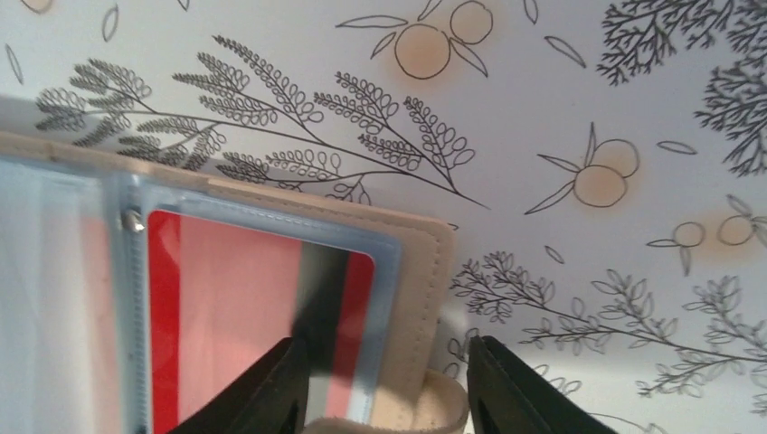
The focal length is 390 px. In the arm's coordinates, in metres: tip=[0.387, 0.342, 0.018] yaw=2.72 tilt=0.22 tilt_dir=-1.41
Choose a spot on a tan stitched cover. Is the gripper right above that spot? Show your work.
Tan stitched cover: at (424, 235)
Going straight down, the gripper lands at: (394, 354)
Offset right in the picture ≈ 0.007 m
Offset up in the picture ≈ 0.031 m
Picture right, in the arm's axes = (cos(yaw), sin(yaw)) = (cos(2.72), sin(2.72)) = (-0.912, 0.409)
Picture up, in the arm's axes = (-sin(yaw), cos(yaw)) = (-0.409, -0.912)
Move = offset right * picture right + offset up * picture up = 0.007 * (-0.912, 0.409) + 0.031 * (-0.409, -0.912) = (-0.019, -0.025) m
Goal = tip + move = (0.387, 0.342) + (-0.019, -0.025) = (0.368, 0.317) m
Length of the move = sqrt((-0.019)^2 + (-0.025)^2) = 0.031 m
Lined up (within 0.02 m)? 0.031 >= 0.02, so no
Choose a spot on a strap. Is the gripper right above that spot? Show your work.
Strap: at (443, 401)
Going straight down, the gripper lands at: (394, 354)
Offset right in the picture ≈ 0.012 m
Offset up in the picture ≈ -0.013 m
Picture right, in the arm's axes = (cos(yaw), sin(yaw)) = (cos(2.72), sin(2.72)) = (-0.912, 0.409)
Picture up, in the arm's axes = (-sin(yaw), cos(yaw)) = (-0.409, -0.912)
Move = offset right * picture right + offset up * picture up = 0.012 * (-0.912, 0.409) + (-0.013) * (-0.409, -0.912) = (-0.006, 0.017) m
Goal = tip + move = (0.387, 0.342) + (-0.006, 0.017) = (0.381, 0.359) m
Length of the move = sqrt((-0.006)^2 + 0.017^2) = 0.018 m
Lined up (within 0.02 m)? 0.018 < 0.02, so yes
